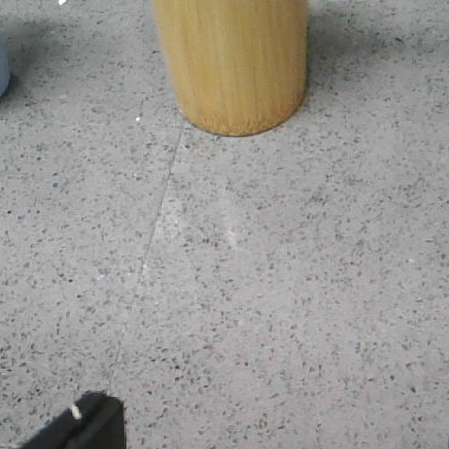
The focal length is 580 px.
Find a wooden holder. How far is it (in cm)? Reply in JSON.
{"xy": [234, 52], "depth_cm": 28.5}
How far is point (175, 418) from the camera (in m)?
0.259
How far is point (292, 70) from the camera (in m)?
0.312
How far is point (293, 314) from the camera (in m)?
0.281
